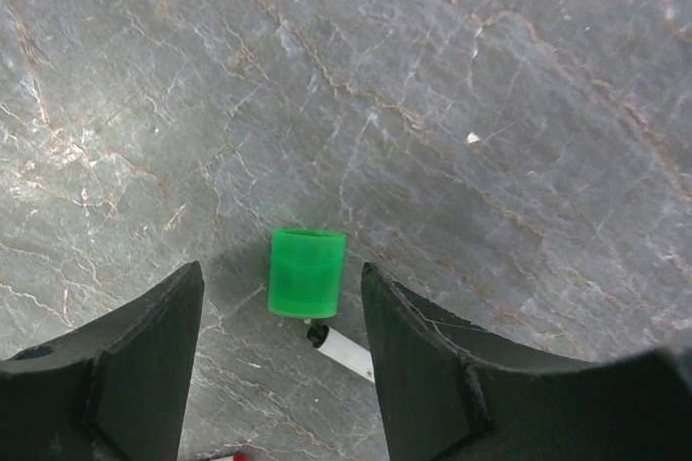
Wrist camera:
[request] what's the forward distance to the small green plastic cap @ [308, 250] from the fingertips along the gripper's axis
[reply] 7 millimeters
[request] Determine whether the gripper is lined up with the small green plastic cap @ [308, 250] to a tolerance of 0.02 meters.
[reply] yes
